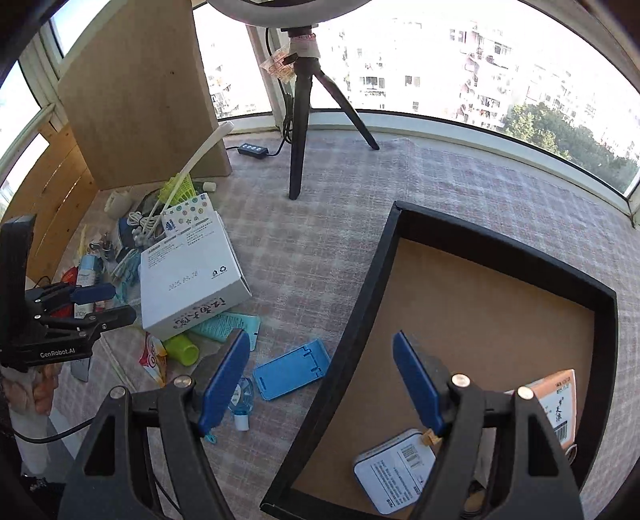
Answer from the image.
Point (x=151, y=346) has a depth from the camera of 241mm.
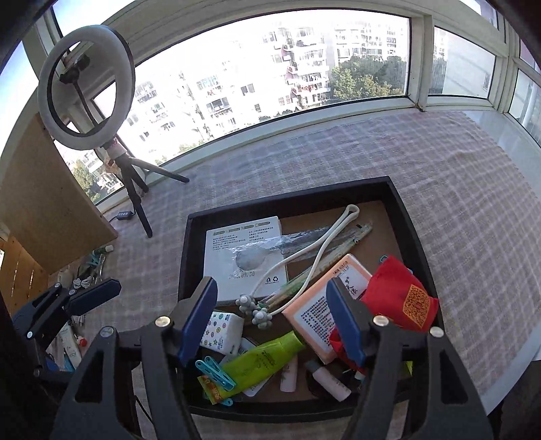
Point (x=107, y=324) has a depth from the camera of 313mm.
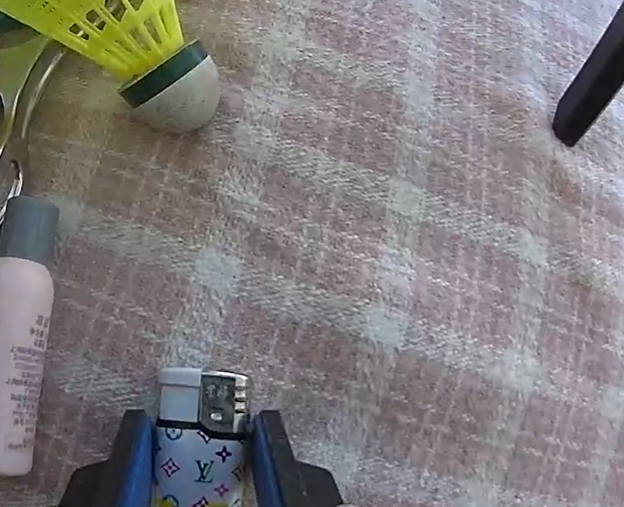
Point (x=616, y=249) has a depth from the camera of 174mm.
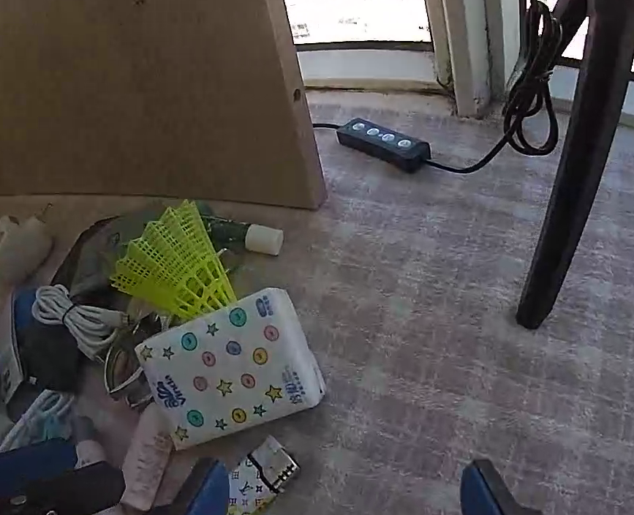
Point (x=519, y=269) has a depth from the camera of 234mm.
